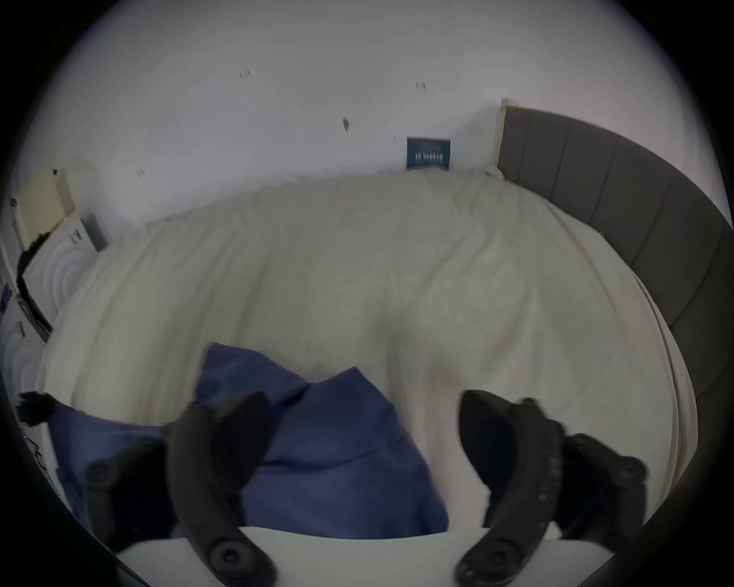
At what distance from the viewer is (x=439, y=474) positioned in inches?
4.85

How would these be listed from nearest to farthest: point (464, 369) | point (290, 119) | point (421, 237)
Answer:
point (464, 369) → point (421, 237) → point (290, 119)

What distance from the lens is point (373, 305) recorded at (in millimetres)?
241

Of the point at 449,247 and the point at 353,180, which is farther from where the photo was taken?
the point at 353,180

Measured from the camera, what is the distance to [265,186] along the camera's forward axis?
729 millimetres

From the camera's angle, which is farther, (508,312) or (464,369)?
(508,312)

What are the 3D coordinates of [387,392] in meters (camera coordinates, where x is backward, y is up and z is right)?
(-0.174, -0.085, 0.017)

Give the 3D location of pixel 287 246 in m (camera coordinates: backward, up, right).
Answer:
(-0.337, 0.078, -0.132)

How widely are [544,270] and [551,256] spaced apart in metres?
0.054

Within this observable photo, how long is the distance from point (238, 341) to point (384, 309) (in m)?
0.169

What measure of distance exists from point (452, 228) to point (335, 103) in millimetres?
634

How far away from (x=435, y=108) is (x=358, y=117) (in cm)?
28.9

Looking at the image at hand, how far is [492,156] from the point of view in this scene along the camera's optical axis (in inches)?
26.11

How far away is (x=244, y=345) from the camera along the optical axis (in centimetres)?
21.0

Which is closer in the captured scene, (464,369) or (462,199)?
(464,369)

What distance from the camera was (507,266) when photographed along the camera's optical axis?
10.62 inches

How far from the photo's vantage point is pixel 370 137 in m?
0.654

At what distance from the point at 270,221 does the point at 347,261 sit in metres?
0.242

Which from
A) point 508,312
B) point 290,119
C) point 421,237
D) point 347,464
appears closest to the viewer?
point 347,464

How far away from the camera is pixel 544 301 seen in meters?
0.222

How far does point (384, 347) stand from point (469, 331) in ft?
0.297

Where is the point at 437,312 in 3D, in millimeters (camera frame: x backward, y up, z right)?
(-228, -20, 77)

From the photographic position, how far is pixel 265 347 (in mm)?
208
